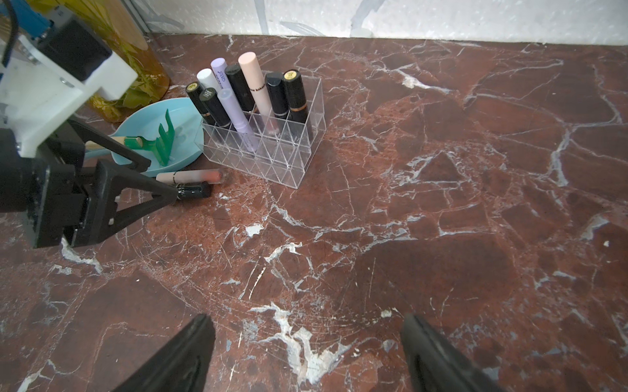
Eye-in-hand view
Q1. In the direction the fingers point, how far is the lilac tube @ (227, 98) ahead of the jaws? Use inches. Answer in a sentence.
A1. The approach depth from the fingertips to the lilac tube @ (227, 98) is about 7.5in.

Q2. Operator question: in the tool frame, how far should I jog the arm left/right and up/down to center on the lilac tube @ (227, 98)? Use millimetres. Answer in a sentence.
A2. In gripper coordinates, pointing the fingers straight at the lilac tube @ (227, 98) calls for a shift of 86mm left and 71mm up.

